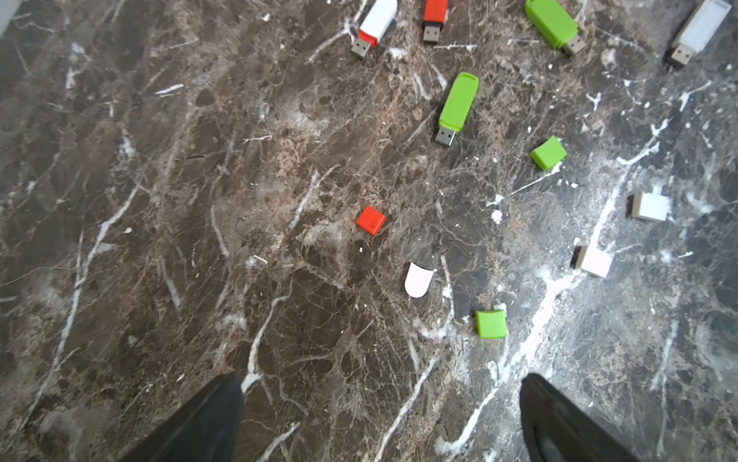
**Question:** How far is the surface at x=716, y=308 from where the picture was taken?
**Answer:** 7.5 inches

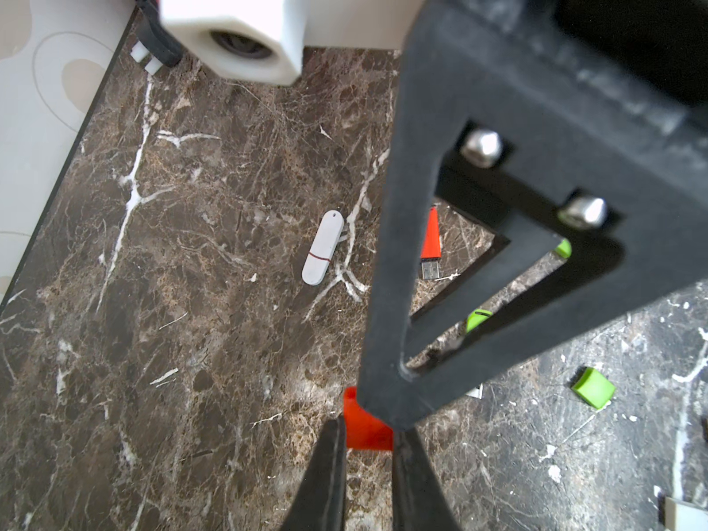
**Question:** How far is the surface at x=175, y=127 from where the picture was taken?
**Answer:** 12.1 inches

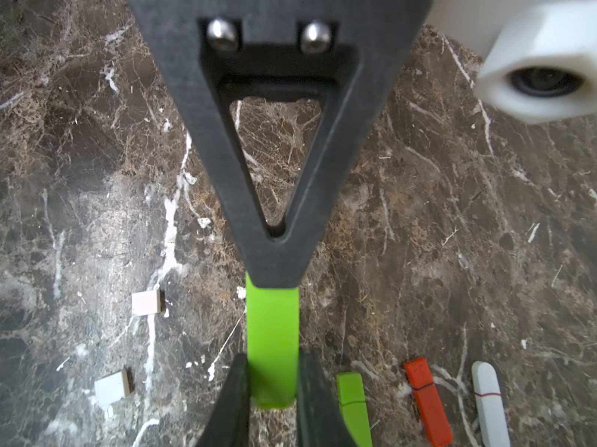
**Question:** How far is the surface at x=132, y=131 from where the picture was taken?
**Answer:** 8.3 inches

